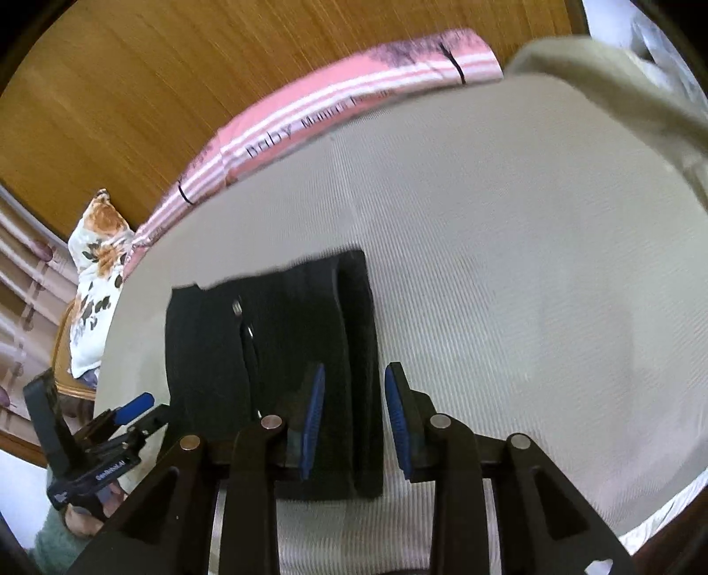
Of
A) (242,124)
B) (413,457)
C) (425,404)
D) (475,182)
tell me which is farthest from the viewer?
(242,124)

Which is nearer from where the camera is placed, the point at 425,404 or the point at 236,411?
the point at 425,404

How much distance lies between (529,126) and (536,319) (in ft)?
0.944

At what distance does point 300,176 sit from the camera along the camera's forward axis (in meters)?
0.399

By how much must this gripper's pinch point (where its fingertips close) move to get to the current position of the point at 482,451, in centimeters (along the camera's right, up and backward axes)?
(3.8, -0.9, 6.3)

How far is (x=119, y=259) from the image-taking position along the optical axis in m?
0.675

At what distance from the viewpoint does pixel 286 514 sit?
17.2cm

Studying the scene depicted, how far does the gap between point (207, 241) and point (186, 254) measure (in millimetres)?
69

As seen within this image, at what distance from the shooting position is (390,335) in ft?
0.710

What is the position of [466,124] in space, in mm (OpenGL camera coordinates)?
(163, 251, -308)

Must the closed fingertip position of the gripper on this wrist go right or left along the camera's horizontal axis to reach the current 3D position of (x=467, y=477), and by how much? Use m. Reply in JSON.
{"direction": "right", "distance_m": 0.027}

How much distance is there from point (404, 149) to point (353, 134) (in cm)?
12.2

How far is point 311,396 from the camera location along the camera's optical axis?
0.301 ft

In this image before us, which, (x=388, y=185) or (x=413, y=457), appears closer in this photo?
(x=413, y=457)

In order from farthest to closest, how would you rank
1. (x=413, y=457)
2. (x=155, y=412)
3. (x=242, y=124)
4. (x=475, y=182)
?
(x=242, y=124)
(x=475, y=182)
(x=155, y=412)
(x=413, y=457)

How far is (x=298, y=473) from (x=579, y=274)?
23.5 centimetres

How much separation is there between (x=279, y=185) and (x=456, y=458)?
0.448 metres

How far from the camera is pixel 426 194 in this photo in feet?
0.892

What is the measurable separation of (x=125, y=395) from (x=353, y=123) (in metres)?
0.664

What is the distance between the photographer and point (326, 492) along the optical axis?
16.6cm

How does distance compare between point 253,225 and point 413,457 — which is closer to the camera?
point 413,457

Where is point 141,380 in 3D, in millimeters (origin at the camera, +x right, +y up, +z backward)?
(-360, -138, -352)

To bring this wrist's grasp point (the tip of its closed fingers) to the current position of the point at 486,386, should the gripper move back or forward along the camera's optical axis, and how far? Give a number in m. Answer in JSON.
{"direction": "forward", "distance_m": 0.038}

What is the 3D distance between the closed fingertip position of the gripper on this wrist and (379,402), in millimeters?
71

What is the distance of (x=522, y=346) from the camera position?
0.168 m

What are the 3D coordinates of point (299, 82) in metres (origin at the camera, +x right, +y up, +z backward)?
(-0.103, 0.426, -0.404)

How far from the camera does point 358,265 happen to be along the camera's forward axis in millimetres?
254
